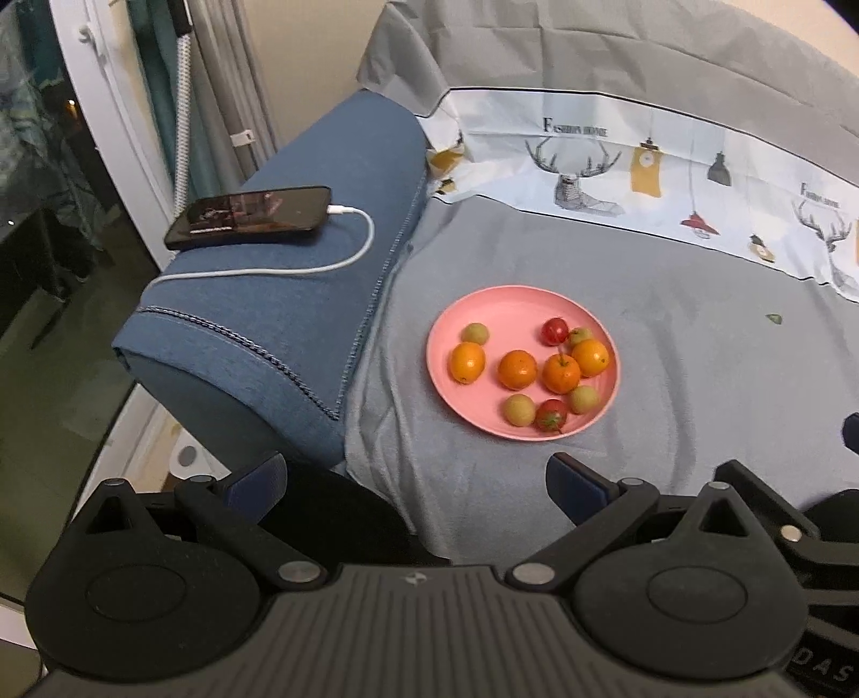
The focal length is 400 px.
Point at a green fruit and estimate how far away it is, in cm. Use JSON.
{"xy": [520, 411], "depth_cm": 35.5}
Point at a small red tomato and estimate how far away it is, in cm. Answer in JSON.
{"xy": [553, 413], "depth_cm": 34.3}
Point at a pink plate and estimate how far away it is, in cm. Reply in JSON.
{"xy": [514, 313], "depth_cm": 44.7}
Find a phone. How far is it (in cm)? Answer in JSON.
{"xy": [252, 216], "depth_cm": 32.9}
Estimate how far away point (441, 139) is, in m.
0.60
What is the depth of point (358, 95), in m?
0.62
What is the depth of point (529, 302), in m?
0.45
